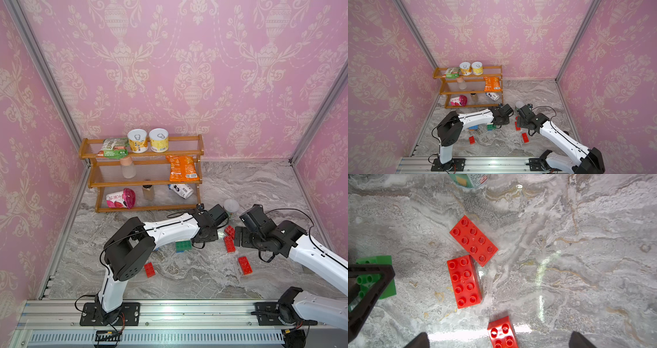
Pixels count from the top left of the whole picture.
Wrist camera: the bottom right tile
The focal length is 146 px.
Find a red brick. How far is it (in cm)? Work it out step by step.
Location: (474, 240)
Edges: (457, 224), (490, 258)
Apparent size = sqrt((490 - 457)^2 + (258 - 224)^2) = 47 px
Physical size ≈ 6.4 cm
Distance = focal length * physical size / apparent size = 146 * 6.4 / 47 = 19.9 cm
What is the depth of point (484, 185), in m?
0.22
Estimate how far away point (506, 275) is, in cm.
21.5
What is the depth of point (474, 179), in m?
0.19
